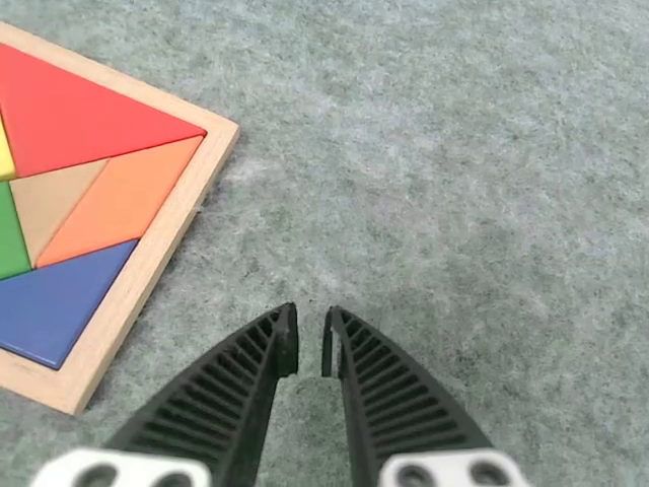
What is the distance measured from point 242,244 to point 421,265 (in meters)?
0.072

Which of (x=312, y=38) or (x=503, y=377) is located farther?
(x=312, y=38)

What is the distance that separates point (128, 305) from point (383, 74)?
0.505 feet

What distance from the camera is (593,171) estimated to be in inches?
8.83

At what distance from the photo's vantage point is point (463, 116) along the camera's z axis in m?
0.221

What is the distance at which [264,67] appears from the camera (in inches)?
8.20

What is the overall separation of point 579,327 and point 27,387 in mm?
203

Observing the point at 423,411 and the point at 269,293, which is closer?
the point at 423,411

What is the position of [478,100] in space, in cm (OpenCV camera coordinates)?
(7.0, -7.1, 22.7)

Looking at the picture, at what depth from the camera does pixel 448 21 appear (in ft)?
0.801

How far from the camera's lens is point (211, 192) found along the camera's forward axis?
180 mm

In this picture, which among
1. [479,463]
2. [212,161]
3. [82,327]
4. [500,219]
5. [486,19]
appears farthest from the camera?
[486,19]

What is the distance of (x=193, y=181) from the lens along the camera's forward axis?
170mm

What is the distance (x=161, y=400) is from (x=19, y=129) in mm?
131

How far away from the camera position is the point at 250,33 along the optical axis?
0.214m

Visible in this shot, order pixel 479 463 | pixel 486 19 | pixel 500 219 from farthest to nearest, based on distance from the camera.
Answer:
pixel 486 19 → pixel 500 219 → pixel 479 463

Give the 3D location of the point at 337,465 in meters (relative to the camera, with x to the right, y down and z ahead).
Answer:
(0.000, 0.073, 0.152)

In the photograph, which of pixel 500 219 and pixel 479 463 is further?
pixel 500 219

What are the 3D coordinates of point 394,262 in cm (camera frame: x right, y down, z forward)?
(2.4, 0.7, 18.5)

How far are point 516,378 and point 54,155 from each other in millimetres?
190

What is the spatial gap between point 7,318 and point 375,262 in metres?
0.127

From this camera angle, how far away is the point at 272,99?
20.2 centimetres

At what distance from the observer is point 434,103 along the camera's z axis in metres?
0.221
